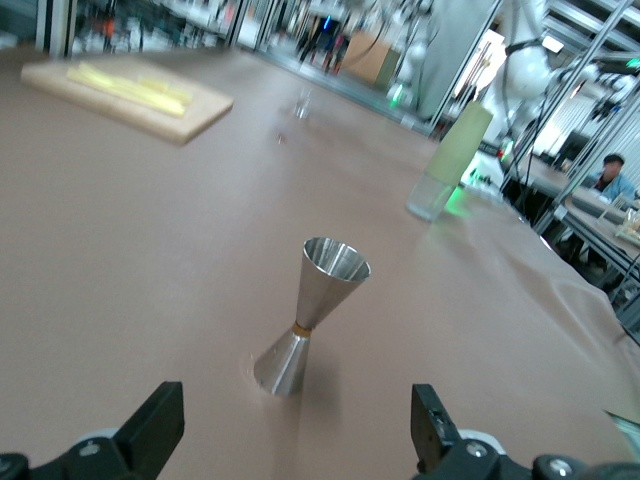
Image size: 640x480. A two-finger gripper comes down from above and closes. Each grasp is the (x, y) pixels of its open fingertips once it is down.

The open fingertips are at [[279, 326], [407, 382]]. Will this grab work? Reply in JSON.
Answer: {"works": false, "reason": "misses"}

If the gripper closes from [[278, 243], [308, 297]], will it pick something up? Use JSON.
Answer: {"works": false, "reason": "finger_hits_object"}

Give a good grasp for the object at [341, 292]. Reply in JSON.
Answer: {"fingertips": [[258, 275], [370, 318]]}

